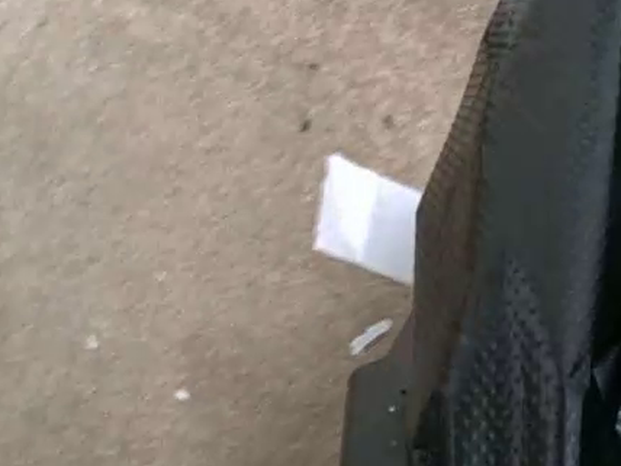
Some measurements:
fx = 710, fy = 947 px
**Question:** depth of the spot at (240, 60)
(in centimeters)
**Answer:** Roughly 45.1 cm.

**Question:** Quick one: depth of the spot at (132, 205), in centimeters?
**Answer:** Depth: 40.3 cm.

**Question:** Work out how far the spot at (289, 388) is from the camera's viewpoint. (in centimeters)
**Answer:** 38.3 cm from the camera.

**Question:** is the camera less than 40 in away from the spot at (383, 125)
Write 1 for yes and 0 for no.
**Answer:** 1

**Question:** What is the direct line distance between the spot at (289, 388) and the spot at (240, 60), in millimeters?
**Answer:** About 160 mm.

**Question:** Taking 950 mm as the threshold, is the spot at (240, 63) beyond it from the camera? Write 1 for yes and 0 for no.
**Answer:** 0

